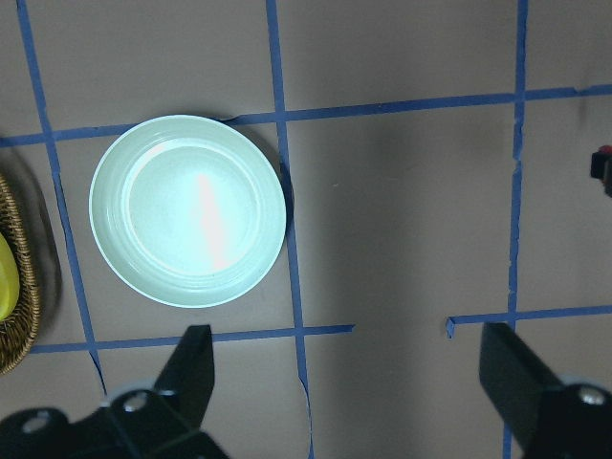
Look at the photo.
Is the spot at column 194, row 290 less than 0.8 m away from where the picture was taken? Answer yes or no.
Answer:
yes
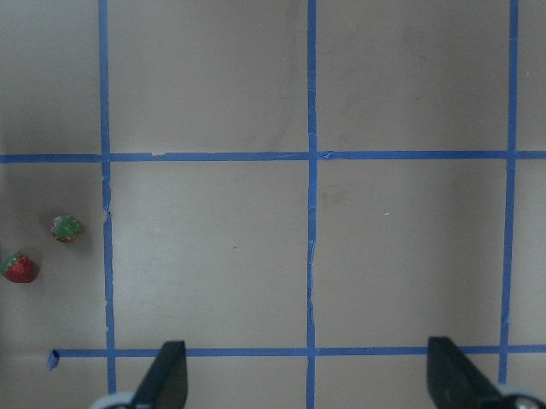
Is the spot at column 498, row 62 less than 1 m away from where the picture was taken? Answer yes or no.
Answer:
yes
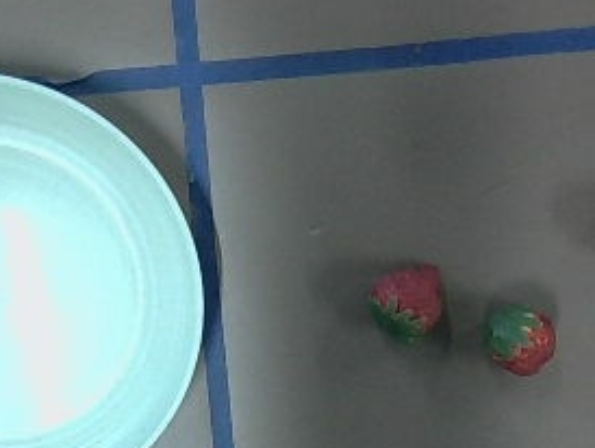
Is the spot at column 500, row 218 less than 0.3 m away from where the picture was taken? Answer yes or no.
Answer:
no
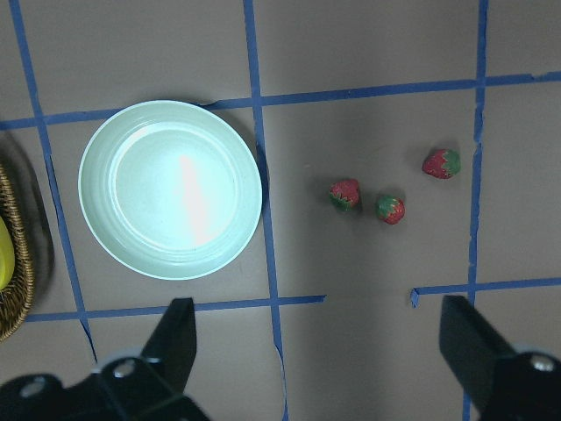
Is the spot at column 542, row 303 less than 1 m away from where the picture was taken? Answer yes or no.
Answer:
yes
